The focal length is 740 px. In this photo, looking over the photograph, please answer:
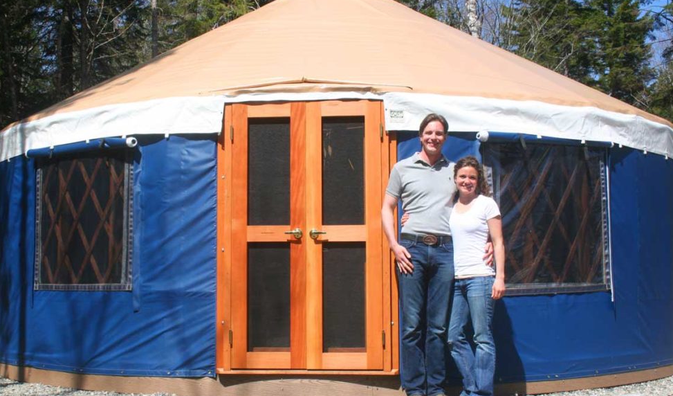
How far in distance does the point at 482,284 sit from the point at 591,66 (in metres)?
18.1

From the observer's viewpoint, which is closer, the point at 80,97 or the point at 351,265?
the point at 351,265

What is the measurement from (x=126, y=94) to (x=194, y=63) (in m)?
0.58

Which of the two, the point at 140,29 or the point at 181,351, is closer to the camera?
the point at 181,351

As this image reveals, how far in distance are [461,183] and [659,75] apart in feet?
55.3

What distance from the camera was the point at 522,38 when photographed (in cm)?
1559

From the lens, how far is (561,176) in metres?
4.02

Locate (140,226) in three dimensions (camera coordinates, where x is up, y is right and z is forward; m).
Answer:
(-0.15, -1.05, 3.97)

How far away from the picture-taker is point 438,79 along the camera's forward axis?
13.3 ft

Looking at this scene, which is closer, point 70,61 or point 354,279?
point 354,279

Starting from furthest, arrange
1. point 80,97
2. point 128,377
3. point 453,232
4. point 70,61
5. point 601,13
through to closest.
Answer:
1. point 601,13
2. point 70,61
3. point 80,97
4. point 128,377
5. point 453,232

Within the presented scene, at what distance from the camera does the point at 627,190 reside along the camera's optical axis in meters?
4.21

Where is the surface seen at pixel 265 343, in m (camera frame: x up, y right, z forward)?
(-0.74, -0.36, 3.73)

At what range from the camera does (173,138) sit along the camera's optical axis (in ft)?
12.9

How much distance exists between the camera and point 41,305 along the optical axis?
4277 mm

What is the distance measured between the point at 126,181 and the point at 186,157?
392 mm

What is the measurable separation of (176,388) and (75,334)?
0.72 m

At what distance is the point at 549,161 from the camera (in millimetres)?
3993

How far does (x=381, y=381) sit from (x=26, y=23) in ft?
33.2

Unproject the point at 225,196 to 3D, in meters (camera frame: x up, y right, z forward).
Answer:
(0.01, -0.57, 3.79)

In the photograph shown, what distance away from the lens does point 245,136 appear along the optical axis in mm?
3806

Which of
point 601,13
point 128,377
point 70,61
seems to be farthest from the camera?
point 601,13

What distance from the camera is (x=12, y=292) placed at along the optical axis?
14.8ft
